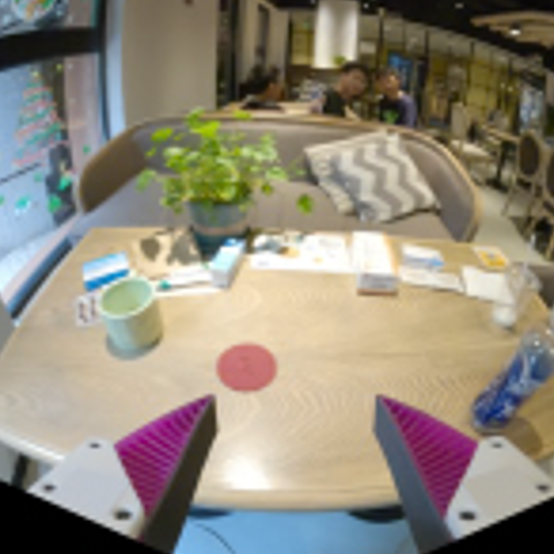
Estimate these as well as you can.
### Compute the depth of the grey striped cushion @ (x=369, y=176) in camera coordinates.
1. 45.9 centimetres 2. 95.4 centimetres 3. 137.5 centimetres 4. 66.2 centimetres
3

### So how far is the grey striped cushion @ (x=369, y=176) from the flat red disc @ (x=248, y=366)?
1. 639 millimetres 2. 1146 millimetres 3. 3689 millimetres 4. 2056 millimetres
2

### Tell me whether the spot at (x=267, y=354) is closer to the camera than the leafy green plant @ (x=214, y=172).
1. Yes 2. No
1

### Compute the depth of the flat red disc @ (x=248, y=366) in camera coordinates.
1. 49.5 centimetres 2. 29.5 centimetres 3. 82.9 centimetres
1

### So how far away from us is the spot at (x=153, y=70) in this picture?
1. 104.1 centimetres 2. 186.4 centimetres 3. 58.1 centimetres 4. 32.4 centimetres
2

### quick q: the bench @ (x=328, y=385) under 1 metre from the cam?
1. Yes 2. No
1

